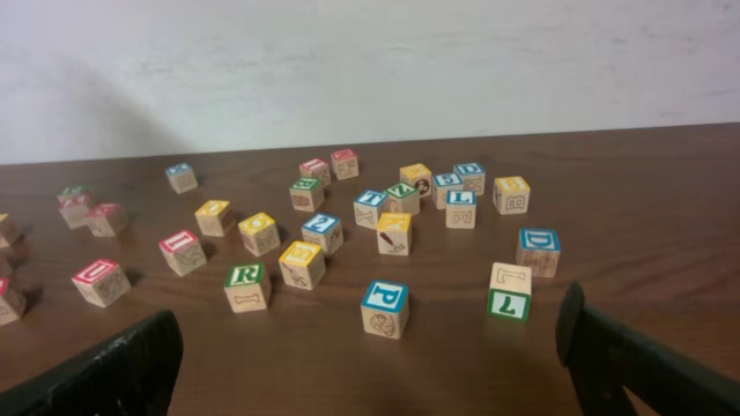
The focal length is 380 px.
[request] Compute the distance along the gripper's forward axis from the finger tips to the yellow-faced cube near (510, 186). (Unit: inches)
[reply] The axial distance from the jaws to the yellow-faced cube near (510, 186) is 12.0 inches.
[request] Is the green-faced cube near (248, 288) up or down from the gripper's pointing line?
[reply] For pointing at the green-faced cube near (248, 288), the required vertical shift in the tool frame is down.
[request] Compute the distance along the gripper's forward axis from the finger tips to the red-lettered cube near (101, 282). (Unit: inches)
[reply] The axial distance from the jaws to the red-lettered cube near (101, 282) is 8.1 inches.
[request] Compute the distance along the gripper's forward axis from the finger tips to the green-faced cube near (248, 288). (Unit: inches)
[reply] The axial distance from the jaws to the green-faced cube near (248, 288) is 7.3 inches.
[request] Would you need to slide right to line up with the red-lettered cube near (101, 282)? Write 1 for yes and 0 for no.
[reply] 0
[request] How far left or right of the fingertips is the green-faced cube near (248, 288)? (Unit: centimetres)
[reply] Compared with the fingertips, the green-faced cube near (248, 288) sits off to the side by 10.1 centimetres left.
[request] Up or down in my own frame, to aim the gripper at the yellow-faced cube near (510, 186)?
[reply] For pointing at the yellow-faced cube near (510, 186), the required vertical shift in the tool frame is down.
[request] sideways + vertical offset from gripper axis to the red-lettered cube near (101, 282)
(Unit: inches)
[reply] The in-plane displacement from the gripper axis to the red-lettered cube near (101, 282) amounts to 9.6 inches left and 5.2 inches down.
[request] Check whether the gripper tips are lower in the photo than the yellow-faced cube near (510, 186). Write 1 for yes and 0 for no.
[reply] 1.
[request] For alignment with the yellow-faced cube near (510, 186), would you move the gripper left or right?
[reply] The lateral correction needed for the yellow-faced cube near (510, 186) is to the right.
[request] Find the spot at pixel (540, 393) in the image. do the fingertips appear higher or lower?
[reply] In the image, the fingertips appear higher than the spot at pixel (540, 393).
